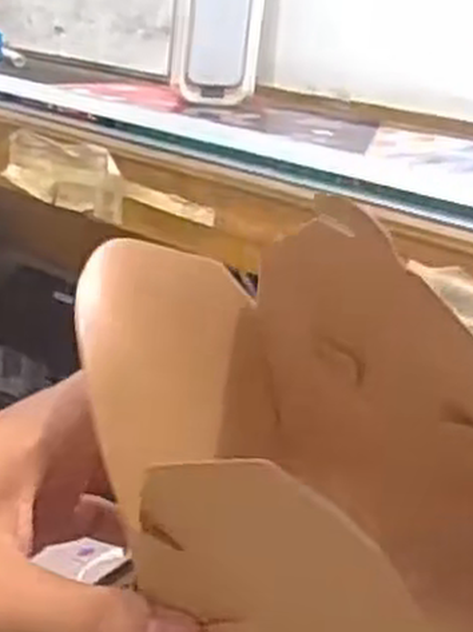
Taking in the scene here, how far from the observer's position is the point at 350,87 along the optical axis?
3.912 feet

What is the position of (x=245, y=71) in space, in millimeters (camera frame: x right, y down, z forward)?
(7, -264, 1032)

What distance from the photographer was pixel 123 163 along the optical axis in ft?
2.393

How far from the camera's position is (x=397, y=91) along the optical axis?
3.818 ft

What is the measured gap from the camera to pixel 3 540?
260mm

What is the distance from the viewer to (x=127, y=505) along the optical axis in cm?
24.1

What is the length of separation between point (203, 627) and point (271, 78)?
1.048 metres

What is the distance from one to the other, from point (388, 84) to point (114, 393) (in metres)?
0.996

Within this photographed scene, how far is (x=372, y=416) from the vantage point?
11.62 inches

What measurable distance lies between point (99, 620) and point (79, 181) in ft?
1.838

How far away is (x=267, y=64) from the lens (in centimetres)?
122.2

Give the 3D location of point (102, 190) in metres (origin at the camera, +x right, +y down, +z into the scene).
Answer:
(-0.109, -0.101, 0.752)

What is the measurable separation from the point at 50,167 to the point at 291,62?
52.4 cm

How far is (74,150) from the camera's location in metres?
0.764

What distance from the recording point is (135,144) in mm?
740

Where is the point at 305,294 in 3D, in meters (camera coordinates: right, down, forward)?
(0.021, -0.006, 0.295)

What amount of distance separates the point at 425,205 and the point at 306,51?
0.621m

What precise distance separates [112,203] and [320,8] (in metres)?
0.559
